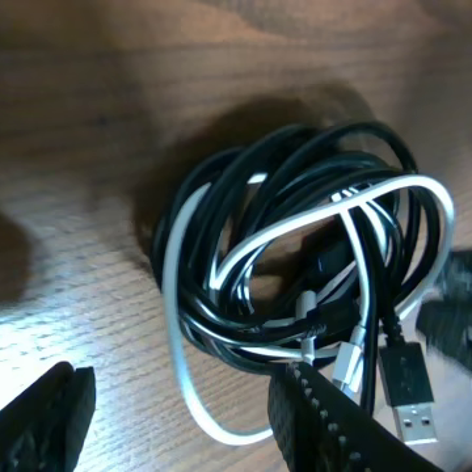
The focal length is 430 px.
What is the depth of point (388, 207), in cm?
14.5
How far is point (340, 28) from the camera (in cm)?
14.1
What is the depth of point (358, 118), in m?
0.160
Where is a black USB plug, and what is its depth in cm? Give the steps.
Pixel: (404, 371)
Edge pixels: (386, 400), (430, 389)
Apparent size = sqrt((430 - 386)^2 + (400 - 389)^2) = 45 px
Actual size: about 1.3 cm
Depth = focal length * actual size / apparent size = 430 * 1.3 / 45 = 12.4 cm
